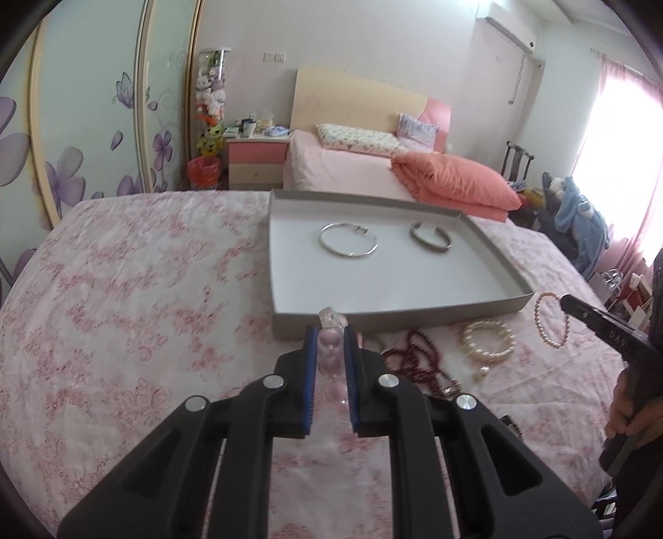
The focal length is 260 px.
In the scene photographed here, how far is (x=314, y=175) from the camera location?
1.252 m

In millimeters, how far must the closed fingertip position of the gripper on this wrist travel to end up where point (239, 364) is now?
91

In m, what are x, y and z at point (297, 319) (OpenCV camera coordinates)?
(-0.024, 0.035, 0.182)

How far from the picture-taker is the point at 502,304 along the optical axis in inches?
9.60

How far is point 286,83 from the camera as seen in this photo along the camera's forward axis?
1636mm

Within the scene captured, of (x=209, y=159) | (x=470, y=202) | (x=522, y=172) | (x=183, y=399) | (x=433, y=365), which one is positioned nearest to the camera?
(x=183, y=399)

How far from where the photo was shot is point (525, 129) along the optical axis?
201.1cm

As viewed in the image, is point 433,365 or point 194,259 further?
point 194,259

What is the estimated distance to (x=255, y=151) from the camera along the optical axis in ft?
5.511

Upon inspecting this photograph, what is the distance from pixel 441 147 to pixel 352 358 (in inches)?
103.39

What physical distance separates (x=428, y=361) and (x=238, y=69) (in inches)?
88.77

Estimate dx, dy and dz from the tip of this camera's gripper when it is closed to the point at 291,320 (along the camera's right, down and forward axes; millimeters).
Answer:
(-28, 2, 52)

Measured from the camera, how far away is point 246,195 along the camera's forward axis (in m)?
0.372

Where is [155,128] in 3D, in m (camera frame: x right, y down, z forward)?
(-1.071, -0.868, 1.102)

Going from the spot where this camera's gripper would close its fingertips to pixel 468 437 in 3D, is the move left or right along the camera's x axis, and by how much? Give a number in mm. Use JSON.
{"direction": "right", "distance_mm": 35}

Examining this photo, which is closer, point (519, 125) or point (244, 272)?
point (244, 272)

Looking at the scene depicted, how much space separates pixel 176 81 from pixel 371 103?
5.178ft

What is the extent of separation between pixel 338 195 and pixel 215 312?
0.231 metres

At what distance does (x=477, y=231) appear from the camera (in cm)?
37.1

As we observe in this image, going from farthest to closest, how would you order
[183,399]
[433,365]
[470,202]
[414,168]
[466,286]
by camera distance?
[414,168] > [470,202] > [466,286] > [433,365] > [183,399]

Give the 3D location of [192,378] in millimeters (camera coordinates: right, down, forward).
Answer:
(-103, 80, 157)

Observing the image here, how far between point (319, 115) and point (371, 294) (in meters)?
2.034

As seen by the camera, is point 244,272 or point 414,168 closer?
point 244,272

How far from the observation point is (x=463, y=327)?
0.243 meters

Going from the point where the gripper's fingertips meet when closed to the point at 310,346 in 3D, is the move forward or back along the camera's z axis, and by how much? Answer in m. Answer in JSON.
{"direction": "back", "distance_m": 0.034}

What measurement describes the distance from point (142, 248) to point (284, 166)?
66.60 inches

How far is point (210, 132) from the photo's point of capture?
62.68 inches
